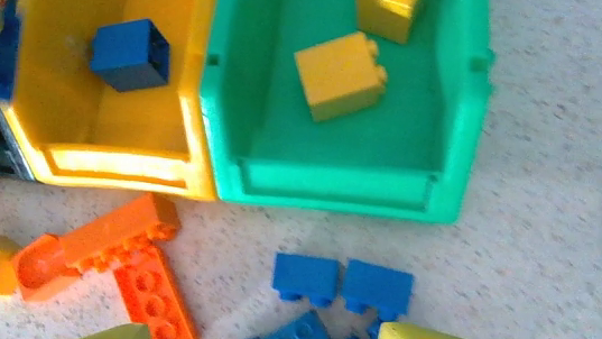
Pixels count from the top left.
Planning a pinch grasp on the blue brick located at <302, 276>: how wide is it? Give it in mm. 20mm
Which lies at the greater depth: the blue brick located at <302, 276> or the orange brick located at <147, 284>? The orange brick
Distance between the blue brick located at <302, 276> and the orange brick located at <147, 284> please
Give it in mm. 100mm
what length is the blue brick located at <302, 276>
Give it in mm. 31mm
